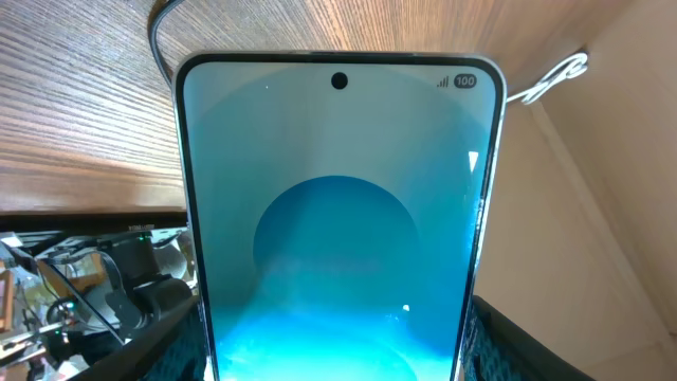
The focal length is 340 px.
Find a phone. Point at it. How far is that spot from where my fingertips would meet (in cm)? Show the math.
Where the fingertips would meet: pixel (336, 312), depth ≈ 9.5 cm
Phone: pixel (340, 142), depth ≈ 7.5 cm
Ahead = object depth − fingertip depth = 7.5 − 9.5 = -2.0 cm
Right of the fingertips ≈ 0.1 cm
Down from the fingertips ≈ -4.4 cm
Total distance = √(ahead² + right² + down²) = √((-2.0)² + 0.1² + (-4.4)²) = 4.8 cm
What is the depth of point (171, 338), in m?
0.073
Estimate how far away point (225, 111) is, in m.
0.074
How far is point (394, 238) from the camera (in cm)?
8.3
